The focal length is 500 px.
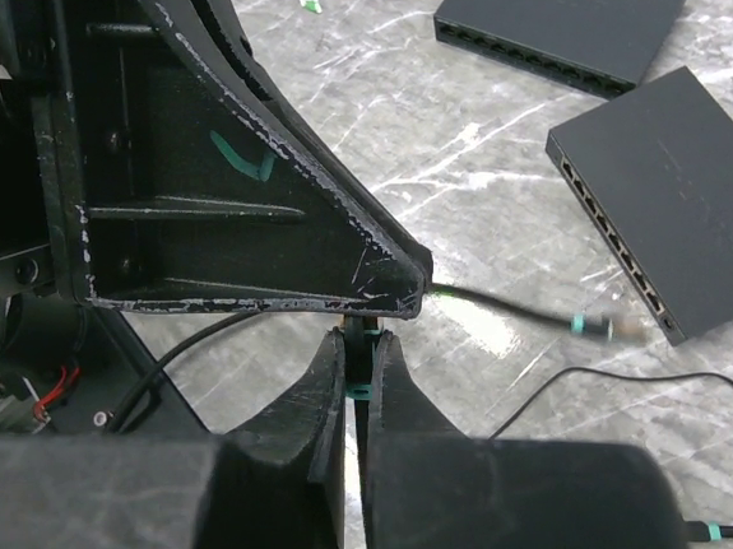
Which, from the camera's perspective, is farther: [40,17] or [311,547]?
[40,17]

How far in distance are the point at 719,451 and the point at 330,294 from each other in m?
0.273

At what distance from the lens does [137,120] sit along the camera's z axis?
0.121 m

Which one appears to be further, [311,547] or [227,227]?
[227,227]

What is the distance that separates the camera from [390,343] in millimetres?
131

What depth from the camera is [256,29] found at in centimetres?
45.6

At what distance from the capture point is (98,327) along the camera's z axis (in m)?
0.383

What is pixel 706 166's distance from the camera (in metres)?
0.302

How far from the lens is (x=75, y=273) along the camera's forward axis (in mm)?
120

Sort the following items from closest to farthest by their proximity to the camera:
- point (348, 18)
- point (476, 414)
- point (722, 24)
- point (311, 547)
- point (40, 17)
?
point (311, 547)
point (40, 17)
point (476, 414)
point (722, 24)
point (348, 18)

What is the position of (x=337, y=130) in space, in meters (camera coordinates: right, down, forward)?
(-0.023, -0.114, 0.401)

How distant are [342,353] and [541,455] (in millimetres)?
91

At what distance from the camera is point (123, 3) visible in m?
0.112

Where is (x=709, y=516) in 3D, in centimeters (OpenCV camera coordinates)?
(19.0, 13.4, 26.6)

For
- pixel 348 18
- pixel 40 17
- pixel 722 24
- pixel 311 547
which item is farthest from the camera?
pixel 348 18

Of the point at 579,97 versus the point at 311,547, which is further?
the point at 579,97

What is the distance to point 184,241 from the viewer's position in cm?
12.9

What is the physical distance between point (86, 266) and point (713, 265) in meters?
0.314

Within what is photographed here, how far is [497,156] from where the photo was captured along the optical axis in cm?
36.3

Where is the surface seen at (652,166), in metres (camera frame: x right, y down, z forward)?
(0.180, -0.068, 0.310)

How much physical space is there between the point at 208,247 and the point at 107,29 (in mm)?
52

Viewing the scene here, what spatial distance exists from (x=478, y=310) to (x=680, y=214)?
135 millimetres

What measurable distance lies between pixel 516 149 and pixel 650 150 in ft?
0.288
